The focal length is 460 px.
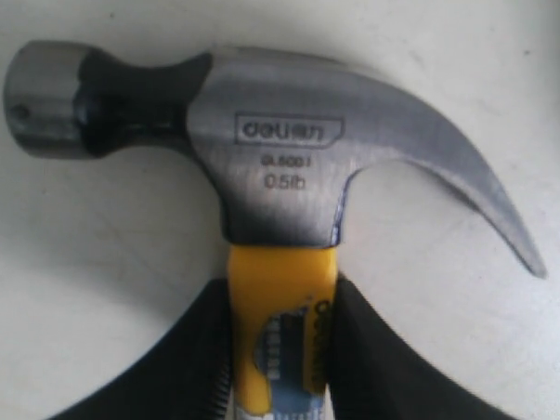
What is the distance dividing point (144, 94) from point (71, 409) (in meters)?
0.050

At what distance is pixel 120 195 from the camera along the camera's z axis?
11.1cm

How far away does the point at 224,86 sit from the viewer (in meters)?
0.076

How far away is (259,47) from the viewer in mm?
95

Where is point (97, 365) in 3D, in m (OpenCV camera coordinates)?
(-0.051, 0.043, 0.131)

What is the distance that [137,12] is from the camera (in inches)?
3.72

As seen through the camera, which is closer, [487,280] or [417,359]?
[417,359]

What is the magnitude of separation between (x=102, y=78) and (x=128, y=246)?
5.0 cm

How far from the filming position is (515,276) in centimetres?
11.9

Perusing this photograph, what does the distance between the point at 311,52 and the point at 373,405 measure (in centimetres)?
6.9

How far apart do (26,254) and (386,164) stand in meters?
0.092

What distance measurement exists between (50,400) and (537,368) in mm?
139

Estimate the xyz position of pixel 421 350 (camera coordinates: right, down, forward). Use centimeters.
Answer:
(3.9, 3.9, 12.9)

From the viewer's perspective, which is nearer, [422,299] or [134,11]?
[134,11]

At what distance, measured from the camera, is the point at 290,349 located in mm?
95

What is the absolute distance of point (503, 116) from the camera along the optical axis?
4.06 inches

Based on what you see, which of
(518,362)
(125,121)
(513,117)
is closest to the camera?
(125,121)

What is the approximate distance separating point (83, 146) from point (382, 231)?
0.233 ft

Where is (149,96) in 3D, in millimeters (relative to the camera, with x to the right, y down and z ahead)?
(-23, -20, 79)

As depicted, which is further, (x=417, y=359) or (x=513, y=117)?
(x=513, y=117)

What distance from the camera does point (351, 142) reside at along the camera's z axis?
0.080 meters

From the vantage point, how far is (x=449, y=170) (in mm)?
91

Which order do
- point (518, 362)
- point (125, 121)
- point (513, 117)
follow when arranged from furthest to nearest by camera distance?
point (518, 362)
point (513, 117)
point (125, 121)
